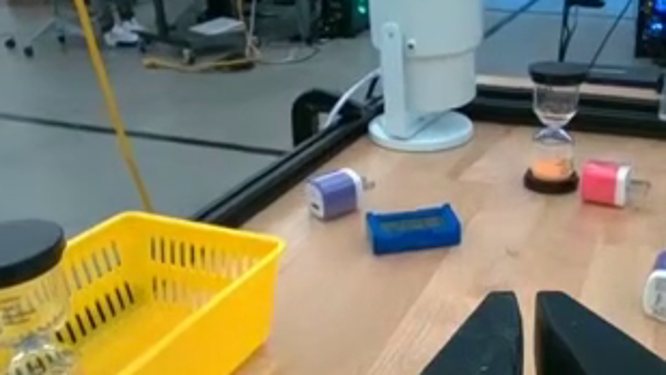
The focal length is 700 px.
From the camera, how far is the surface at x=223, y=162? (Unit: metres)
2.90
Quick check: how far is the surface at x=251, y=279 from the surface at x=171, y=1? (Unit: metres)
4.44
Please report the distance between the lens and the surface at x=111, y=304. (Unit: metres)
0.42
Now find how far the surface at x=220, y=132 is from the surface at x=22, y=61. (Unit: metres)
1.89
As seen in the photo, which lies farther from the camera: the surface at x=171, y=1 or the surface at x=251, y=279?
surface at x=171, y=1
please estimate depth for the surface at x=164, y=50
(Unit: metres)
4.40
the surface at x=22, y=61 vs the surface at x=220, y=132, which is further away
surface at x=22, y=61
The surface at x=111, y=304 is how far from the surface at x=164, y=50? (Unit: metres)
4.16
